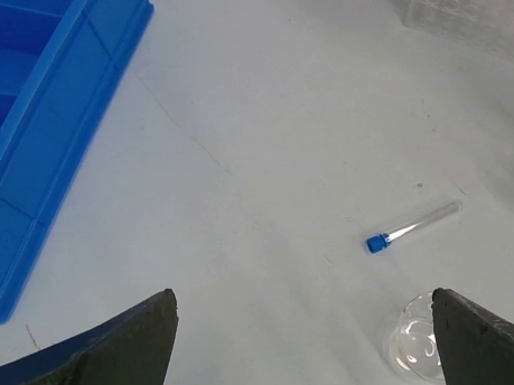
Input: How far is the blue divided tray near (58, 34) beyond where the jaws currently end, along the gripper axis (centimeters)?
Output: Roughly 25.5 centimeters
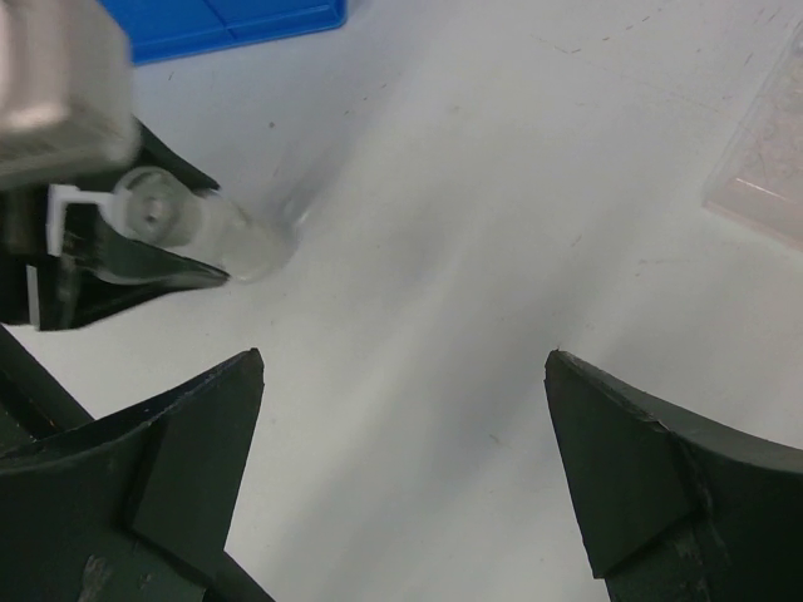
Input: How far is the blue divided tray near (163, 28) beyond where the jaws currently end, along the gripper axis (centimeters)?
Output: Roughly 29.1 centimeters
